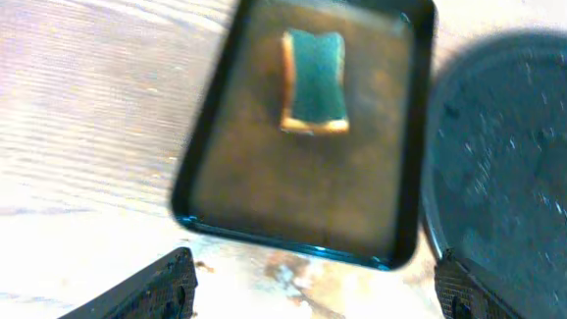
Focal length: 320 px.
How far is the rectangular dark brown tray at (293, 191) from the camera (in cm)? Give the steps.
Physical size ≈ 18.8 cm
Edges: (209, 88), (424, 132)
Size in pixels = √((424 − 209)² + (132 − 88)²) = 219 px
Distance = focal length × physical size ÷ size in pixels = 320 × 18.8 ÷ 219 = 27.5 cm
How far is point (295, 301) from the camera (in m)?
0.251
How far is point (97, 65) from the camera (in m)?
0.280
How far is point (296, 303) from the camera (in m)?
0.251
